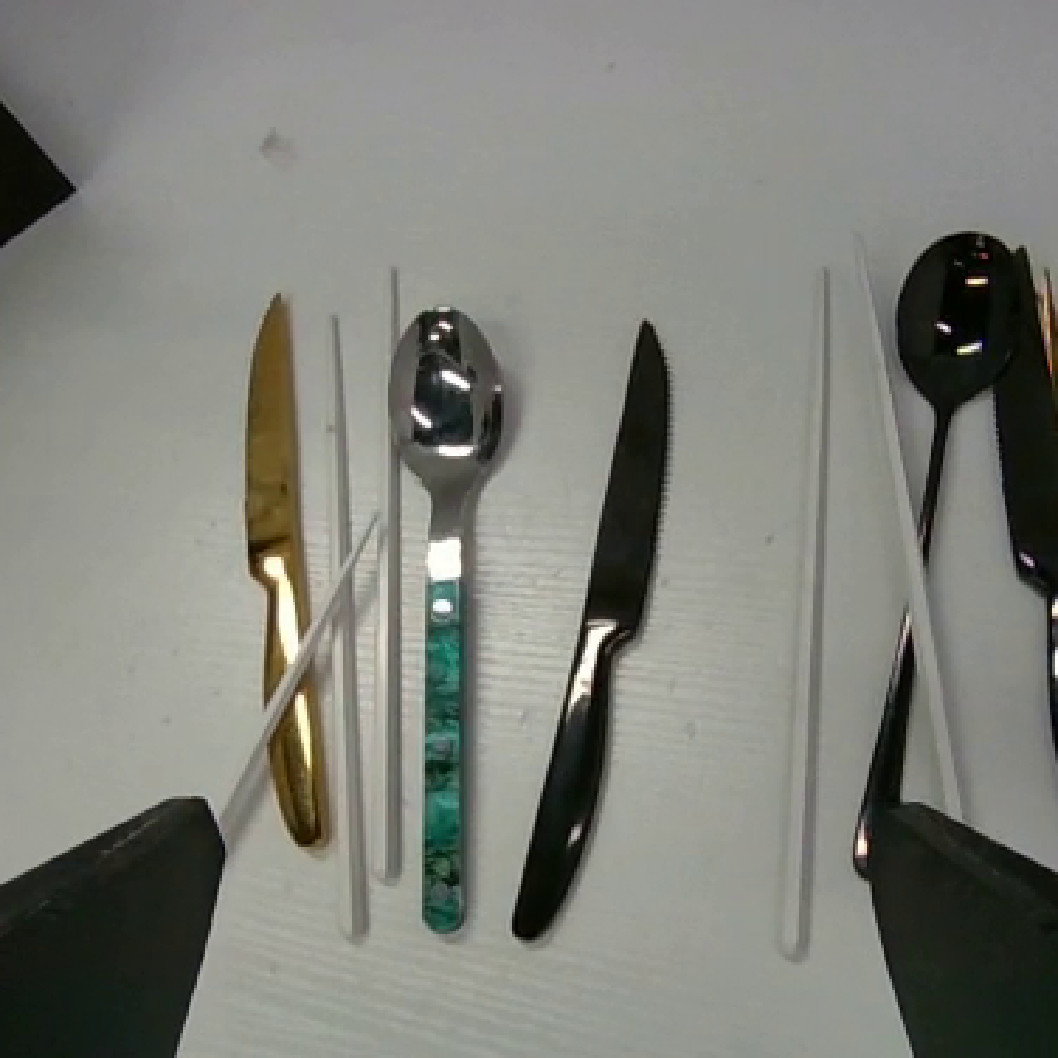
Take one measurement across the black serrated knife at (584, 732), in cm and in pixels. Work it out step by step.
Real span ≈ 19.7 cm
Edges: (541, 936), (665, 361)
Apparent span = √((665 - 541)² + (936 - 361)²) = 588 px
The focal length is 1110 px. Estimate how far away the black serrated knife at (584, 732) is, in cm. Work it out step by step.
Depth = focal length × real span / apparent span = 1110 × 19.7 / 588 = 37.2 cm
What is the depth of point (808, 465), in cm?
36.0
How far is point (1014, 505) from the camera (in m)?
0.341
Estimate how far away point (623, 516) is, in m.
0.367
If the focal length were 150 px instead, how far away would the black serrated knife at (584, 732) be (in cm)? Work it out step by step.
Depth = focal length × real span / apparent span = 150 × 19.7 / 588 = 5.0 cm
